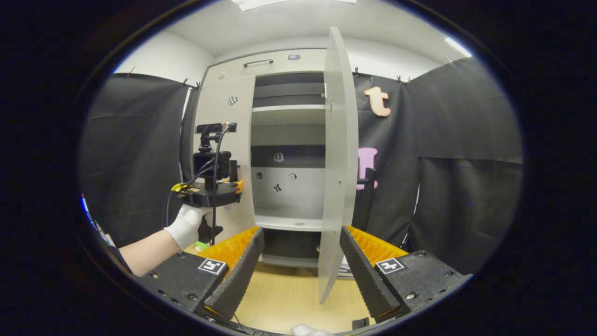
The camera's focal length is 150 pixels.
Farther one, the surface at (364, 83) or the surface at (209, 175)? surface at (364, 83)
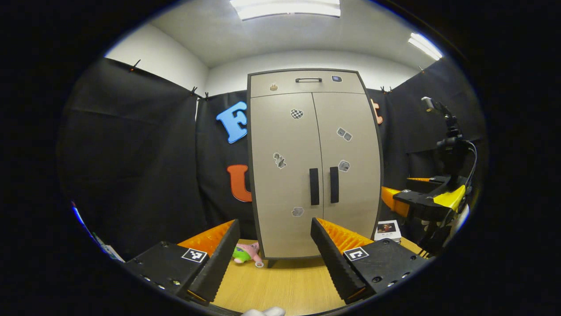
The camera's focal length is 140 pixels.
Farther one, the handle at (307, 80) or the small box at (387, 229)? small box
